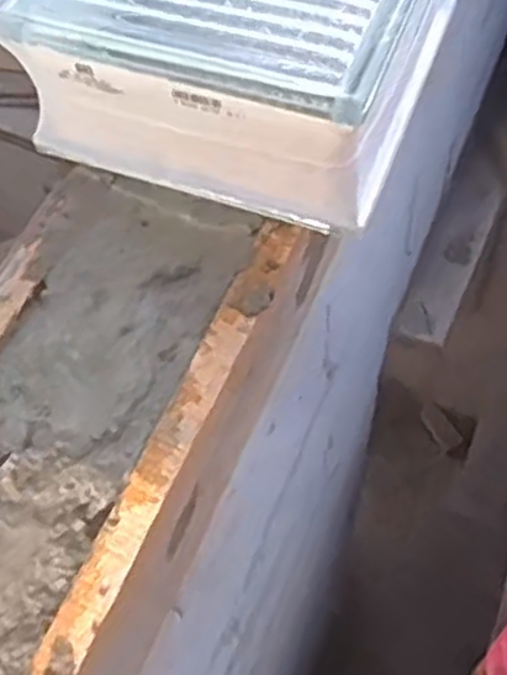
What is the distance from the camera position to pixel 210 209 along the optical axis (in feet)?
1.413

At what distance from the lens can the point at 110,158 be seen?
17.07 inches

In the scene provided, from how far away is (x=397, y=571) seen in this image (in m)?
2.734

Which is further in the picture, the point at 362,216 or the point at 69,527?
the point at 362,216

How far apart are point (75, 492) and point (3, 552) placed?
1.49 inches

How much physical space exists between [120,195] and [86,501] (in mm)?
162

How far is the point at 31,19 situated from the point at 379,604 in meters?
2.548

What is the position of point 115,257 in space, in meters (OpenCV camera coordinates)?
(-0.070, -0.042, 0.418)

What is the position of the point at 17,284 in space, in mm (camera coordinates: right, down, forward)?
(-119, -28, 416)

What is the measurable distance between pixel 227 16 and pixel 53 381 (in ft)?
0.618

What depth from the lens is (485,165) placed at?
1.541 m

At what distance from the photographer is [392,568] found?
107.40 inches

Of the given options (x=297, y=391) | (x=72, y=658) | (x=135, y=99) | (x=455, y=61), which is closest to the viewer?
(x=72, y=658)

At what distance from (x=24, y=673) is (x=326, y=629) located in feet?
7.833

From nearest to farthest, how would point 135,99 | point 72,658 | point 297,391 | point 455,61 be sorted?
point 72,658 < point 135,99 < point 297,391 < point 455,61

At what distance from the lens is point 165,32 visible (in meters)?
0.366

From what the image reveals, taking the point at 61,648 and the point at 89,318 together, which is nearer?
the point at 61,648

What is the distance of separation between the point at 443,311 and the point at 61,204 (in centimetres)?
116.2

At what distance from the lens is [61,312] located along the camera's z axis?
410mm

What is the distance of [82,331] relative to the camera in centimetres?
40.4

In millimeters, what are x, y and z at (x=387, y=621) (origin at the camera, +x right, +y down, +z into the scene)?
(412, 854, 2673)

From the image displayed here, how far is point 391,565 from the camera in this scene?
2730 mm
